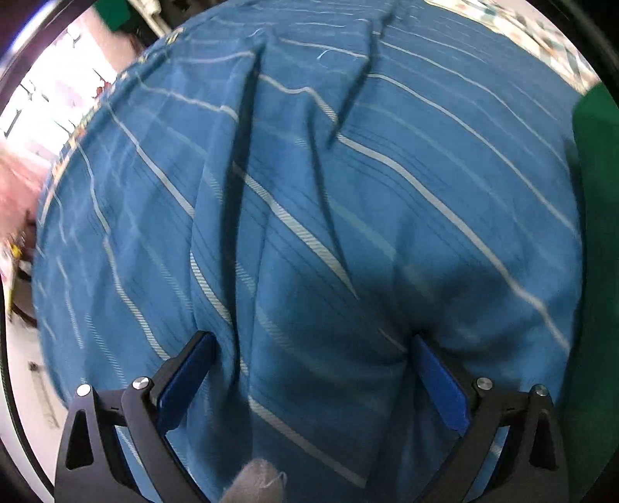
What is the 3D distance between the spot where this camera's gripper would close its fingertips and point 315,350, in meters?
0.044

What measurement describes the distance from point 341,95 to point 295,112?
2.8 cm

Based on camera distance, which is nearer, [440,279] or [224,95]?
[440,279]

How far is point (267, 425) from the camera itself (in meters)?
0.081

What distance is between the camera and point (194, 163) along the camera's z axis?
4.50 inches

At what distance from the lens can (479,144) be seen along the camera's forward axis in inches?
3.73

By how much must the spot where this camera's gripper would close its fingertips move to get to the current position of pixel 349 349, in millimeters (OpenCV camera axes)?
(14, 0, -43)

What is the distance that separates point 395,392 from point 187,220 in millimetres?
128

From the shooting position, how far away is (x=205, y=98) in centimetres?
13.0

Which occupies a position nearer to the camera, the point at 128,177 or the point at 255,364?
the point at 255,364

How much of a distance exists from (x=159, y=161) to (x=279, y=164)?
88mm

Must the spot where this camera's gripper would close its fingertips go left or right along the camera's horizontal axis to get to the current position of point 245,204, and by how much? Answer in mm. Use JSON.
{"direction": "left", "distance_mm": 31}

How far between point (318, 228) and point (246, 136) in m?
0.069

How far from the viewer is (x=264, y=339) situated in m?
0.088

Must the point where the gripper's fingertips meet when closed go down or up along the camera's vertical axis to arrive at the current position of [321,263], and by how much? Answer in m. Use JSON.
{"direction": "up", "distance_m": 0.034}

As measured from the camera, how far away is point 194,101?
0.433 feet

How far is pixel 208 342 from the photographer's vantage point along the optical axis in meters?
0.093

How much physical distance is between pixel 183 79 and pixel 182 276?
7.60 inches

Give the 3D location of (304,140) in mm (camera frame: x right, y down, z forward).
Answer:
(-4, -57, 103)

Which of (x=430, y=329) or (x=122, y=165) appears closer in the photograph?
(x=430, y=329)

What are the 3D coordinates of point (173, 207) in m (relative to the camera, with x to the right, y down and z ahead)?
(-0.076, -0.029, 0.112)

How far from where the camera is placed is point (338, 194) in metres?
0.100

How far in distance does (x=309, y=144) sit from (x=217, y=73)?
12.9 centimetres

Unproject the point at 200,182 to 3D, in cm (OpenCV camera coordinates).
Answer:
(-5.8, -4.0, 10.7)

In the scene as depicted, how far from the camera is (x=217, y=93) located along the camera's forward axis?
0.418 feet
